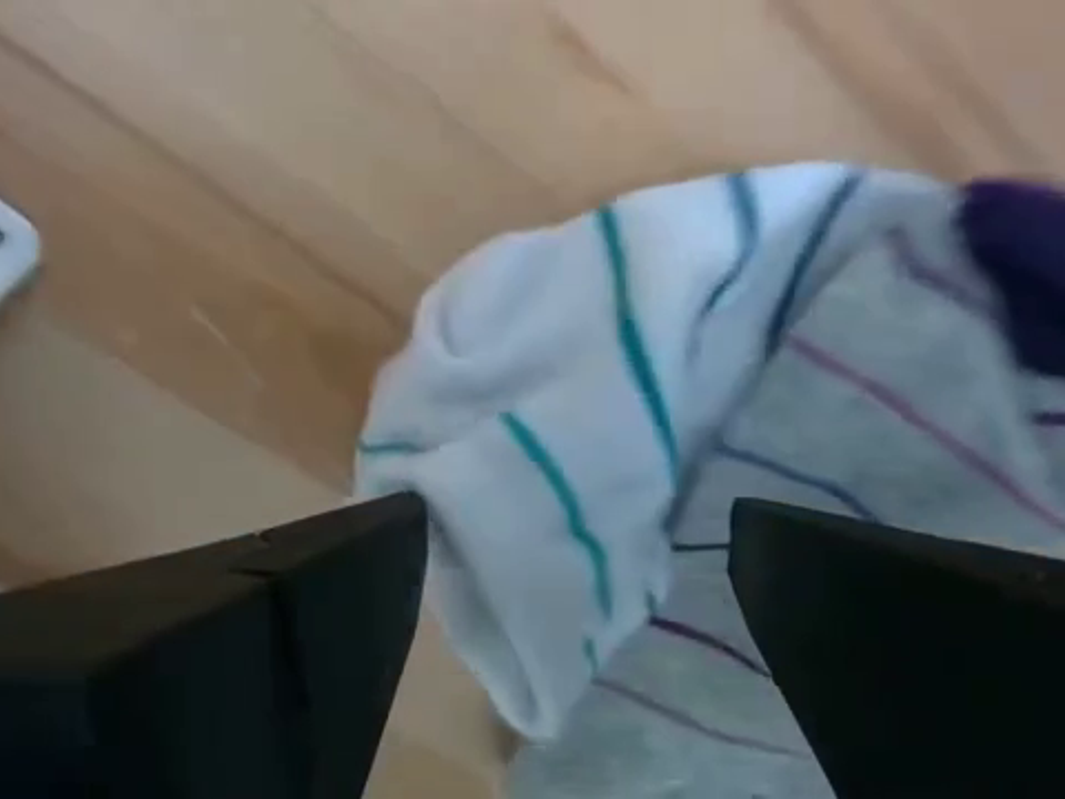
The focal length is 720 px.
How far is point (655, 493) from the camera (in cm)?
11.8
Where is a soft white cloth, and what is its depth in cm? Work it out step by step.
Position in the image: (719, 345)
Opposite edges: (469, 665), (966, 257)
Apparent size = sqrt((966 - 469)^2 + (665 - 257)^2) = 643 px
True size ≈ 10.7 cm
Distance from the camera = focal length * true size / apparent size = 720 * 10.7 / 643 = 12.0 cm
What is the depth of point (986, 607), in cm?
6.1
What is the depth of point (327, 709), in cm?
7.0
